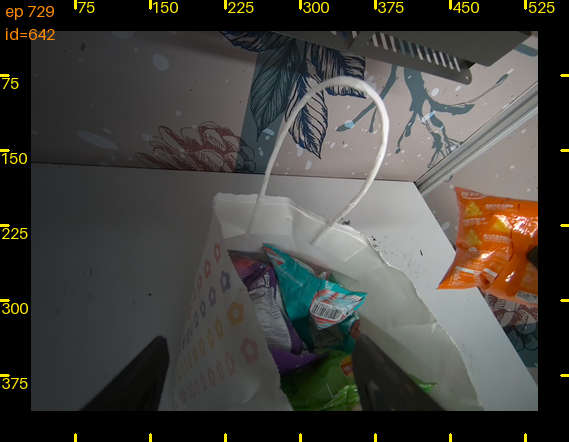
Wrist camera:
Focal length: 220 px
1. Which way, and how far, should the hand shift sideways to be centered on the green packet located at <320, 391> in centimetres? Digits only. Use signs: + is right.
+5
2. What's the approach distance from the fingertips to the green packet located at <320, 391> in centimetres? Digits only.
4
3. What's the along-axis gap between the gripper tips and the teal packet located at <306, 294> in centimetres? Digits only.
11
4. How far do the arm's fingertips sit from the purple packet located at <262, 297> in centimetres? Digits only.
12
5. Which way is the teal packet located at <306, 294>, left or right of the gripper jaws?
right
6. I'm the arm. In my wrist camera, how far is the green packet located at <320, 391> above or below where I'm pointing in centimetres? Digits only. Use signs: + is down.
+11
